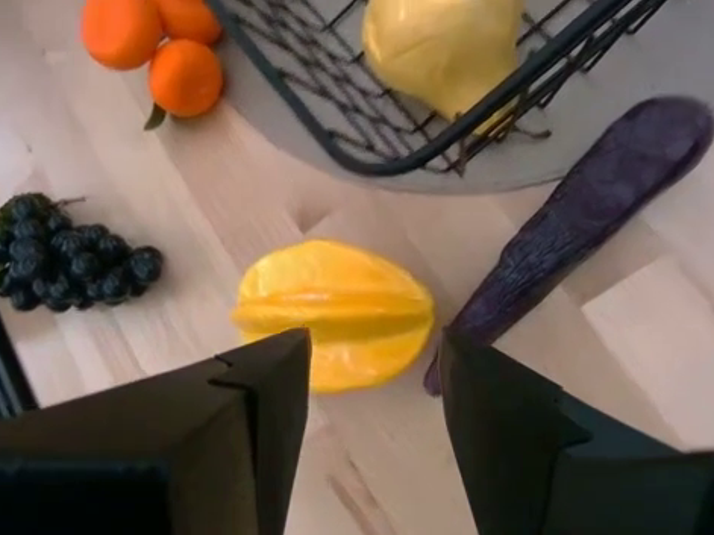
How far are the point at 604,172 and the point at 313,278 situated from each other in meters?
0.12

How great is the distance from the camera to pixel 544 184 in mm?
243

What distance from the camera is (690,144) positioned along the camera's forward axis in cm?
18.4

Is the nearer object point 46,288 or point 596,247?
point 596,247

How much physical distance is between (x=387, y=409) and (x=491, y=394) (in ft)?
0.62

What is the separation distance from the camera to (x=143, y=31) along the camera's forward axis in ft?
0.84

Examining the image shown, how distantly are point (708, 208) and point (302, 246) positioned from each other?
17.9 centimetres

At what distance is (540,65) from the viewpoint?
125mm

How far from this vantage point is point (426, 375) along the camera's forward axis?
0.765 feet

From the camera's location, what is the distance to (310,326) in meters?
0.20

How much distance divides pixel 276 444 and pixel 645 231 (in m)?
0.22

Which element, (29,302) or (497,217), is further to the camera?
(29,302)

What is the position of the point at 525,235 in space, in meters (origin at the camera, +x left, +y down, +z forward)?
(-0.073, -0.014, 0.220)

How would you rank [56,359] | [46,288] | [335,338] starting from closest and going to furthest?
[335,338] → [46,288] → [56,359]

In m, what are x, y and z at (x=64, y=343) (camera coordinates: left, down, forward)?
(0.199, 0.052, 0.323)

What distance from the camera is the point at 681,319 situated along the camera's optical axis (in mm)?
224

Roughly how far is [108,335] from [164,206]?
9.3 cm

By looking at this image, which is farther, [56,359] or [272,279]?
[56,359]

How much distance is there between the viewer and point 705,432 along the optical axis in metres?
0.22

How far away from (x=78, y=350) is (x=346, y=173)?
0.22 metres

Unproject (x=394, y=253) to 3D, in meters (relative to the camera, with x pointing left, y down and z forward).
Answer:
(-0.019, -0.007, 0.261)

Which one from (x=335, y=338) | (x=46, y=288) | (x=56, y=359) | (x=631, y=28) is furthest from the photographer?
(x=56, y=359)

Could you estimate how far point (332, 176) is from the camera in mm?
274
